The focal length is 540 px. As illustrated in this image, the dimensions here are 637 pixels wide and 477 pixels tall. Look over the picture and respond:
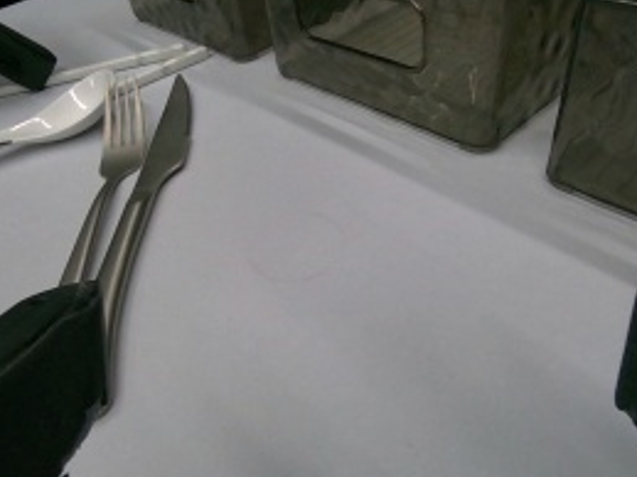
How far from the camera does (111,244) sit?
23.2 centimetres

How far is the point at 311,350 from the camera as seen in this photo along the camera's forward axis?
0.597 ft

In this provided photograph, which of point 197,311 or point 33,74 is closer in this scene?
point 197,311

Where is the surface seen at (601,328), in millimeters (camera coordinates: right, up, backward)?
(91, -29, -173)

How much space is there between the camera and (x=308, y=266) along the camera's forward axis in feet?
0.691

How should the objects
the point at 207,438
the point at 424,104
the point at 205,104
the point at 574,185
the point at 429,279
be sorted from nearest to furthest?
1. the point at 207,438
2. the point at 429,279
3. the point at 574,185
4. the point at 424,104
5. the point at 205,104

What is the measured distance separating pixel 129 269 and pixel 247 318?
0.060 meters

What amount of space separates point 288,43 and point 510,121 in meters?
0.132

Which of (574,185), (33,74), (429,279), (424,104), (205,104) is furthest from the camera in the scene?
(33,74)

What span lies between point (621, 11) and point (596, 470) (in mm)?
139

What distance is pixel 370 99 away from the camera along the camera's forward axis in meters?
0.280

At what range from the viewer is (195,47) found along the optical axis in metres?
0.374

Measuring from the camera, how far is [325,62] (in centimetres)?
28.9

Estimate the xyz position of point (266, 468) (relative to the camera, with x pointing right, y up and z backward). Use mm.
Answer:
(-15, -68, -154)

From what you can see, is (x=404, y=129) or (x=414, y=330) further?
(x=404, y=129)

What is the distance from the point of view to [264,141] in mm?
280

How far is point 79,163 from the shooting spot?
0.290 metres

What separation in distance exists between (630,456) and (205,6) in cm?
32.8

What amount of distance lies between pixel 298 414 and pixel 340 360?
0.023 metres

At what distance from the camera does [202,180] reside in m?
0.262

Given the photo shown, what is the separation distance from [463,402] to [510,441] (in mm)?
17

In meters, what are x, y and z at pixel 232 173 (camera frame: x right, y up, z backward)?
(-0.042, 0.032, -0.263)

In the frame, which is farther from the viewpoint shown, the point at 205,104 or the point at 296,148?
the point at 205,104
